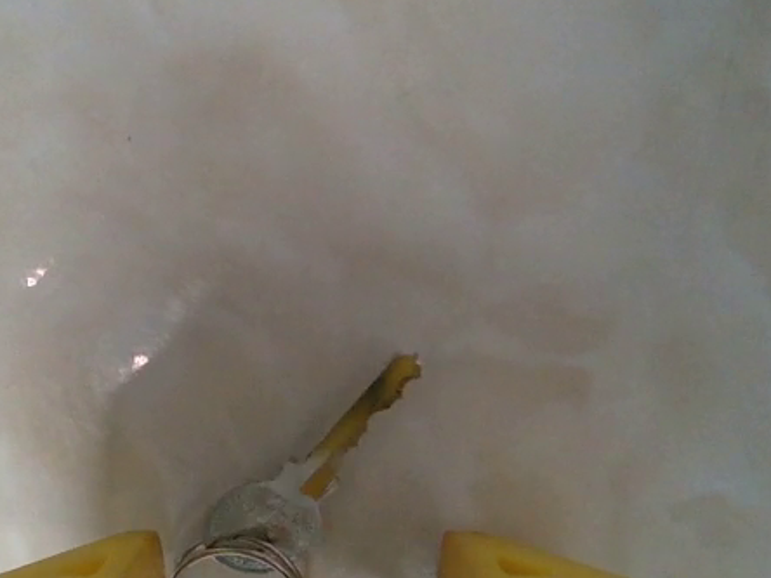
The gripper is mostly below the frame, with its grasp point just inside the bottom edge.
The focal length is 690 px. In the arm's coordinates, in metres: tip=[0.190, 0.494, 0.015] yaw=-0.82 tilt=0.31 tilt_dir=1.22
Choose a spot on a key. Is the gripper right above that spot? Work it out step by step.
Key: pixel (334, 448)
Going straight down, the gripper lands at: (303, 565)
Error right in the image ≈ 0.004 m
Error up in the image ≈ 0.016 m
Image right, in the arm's axes = (cos(yaw), sin(yaw)) = (cos(-0.82), sin(-0.82)) = (0.682, -0.731)
Image up, in the arm's axes = (-sin(yaw), cos(yaw)) = (0.731, 0.682)
Move = error right × image right + error up × image up = 0.004 × (0.682, -0.731) + 0.016 × (0.731, 0.682) = (0.014, 0.008) m
Target = tip + move = (0.190, 0.494) + (0.014, 0.008) = (0.204, 0.502) m
Distance to move = √(0.014² + 0.008²) = 0.016 m
Lined up (within 0.02 m)? 0.016 < 0.02, so yes
